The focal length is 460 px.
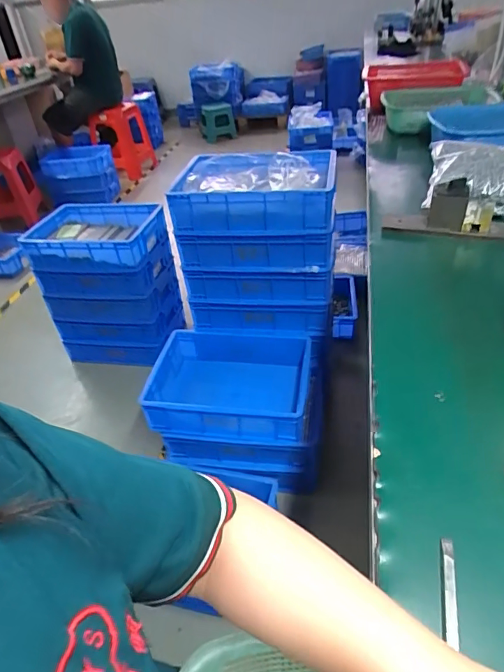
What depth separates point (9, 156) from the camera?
2.482m

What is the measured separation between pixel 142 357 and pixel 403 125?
1122 mm

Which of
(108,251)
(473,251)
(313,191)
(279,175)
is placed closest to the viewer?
(473,251)

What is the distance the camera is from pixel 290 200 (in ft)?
3.461

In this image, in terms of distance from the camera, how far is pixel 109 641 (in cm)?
20.1

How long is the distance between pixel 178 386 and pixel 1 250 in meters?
1.603

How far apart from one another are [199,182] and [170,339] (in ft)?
1.454

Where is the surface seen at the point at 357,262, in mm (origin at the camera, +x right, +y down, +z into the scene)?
(450, -313, 1949)

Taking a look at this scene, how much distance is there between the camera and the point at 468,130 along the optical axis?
37.90 inches

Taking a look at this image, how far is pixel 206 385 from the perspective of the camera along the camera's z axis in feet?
4.270

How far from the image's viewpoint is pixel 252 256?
3.838ft

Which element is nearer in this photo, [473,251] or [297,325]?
[473,251]

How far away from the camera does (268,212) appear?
1.087m

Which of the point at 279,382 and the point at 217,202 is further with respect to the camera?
the point at 279,382

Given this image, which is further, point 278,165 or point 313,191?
point 278,165

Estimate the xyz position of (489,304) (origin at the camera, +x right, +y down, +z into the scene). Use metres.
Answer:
(0.316, -0.042, 0.610)

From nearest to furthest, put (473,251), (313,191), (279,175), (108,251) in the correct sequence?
1. (473,251)
2. (313,191)
3. (279,175)
4. (108,251)

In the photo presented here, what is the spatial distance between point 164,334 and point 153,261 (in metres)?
0.257

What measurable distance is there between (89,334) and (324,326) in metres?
0.878

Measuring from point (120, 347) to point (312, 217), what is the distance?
3.005ft

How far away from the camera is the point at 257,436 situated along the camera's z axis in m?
1.156

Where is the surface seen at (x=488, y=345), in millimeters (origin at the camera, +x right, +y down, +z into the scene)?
(282, 11, 548)

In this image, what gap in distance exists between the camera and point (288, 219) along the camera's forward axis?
108.3 cm
